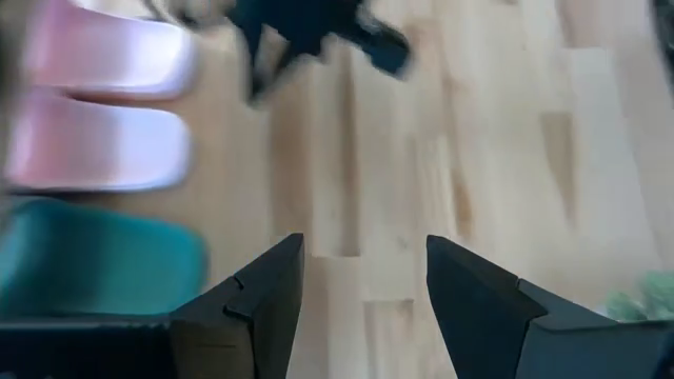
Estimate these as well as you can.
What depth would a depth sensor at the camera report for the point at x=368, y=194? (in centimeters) 33.7
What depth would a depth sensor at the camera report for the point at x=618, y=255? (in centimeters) 31.8
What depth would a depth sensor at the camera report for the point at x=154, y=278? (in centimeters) 30.7
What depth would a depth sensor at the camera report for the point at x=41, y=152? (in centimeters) 31.9
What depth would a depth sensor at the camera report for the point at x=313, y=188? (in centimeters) 34.0
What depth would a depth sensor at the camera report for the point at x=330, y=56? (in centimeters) 37.2
